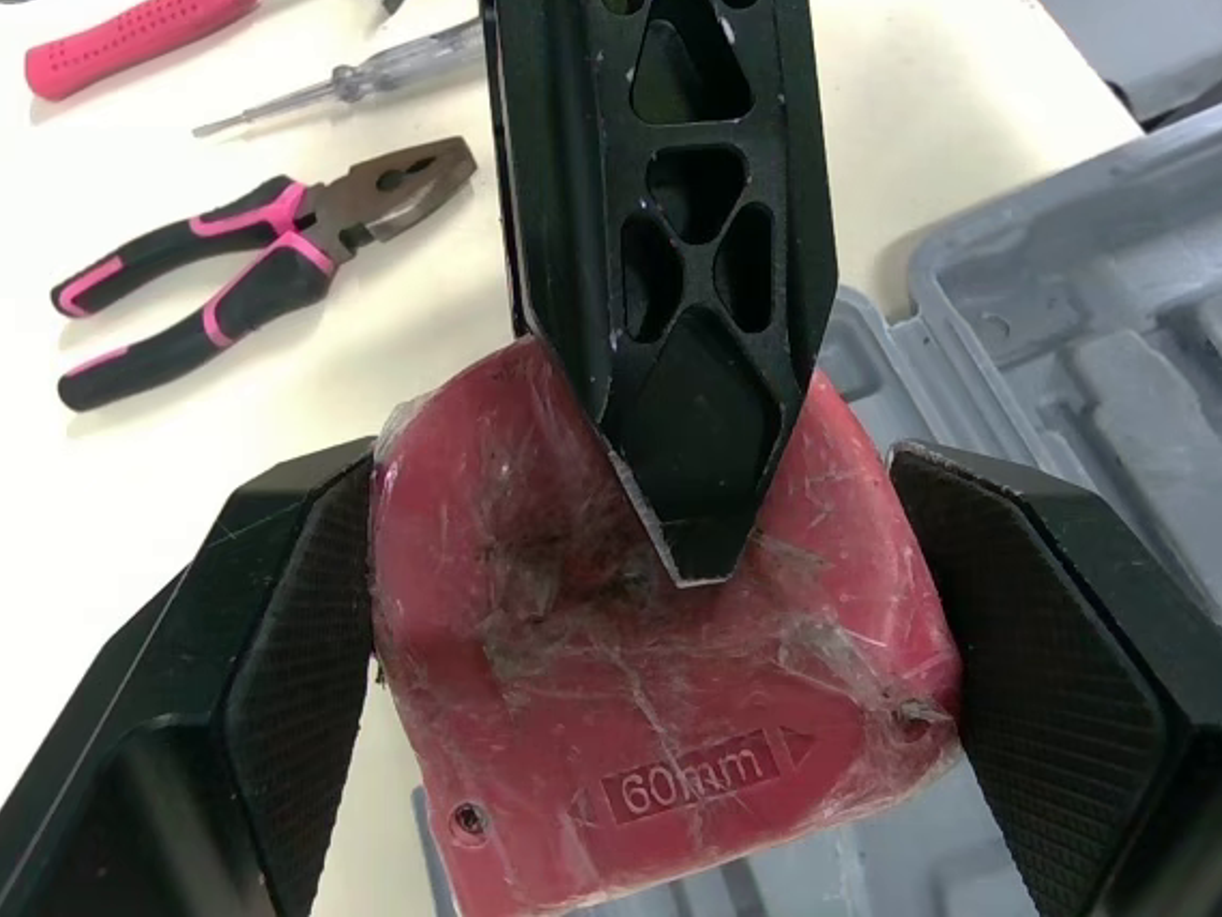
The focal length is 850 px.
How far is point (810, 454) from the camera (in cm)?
8.1
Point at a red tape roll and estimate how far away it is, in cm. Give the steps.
Position in the image: (522, 617)
Endpoints: (384, 675), (905, 513)
Size in pixels = sqrt((905 - 384)^2 + (675 - 513)^2) = 546 px
Real size: about 5.4 cm
Depth = focal length * real size / size in pixels = 850 * 5.4 / 546 = 8.4 cm
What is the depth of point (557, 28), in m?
0.073
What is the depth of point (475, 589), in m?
0.085
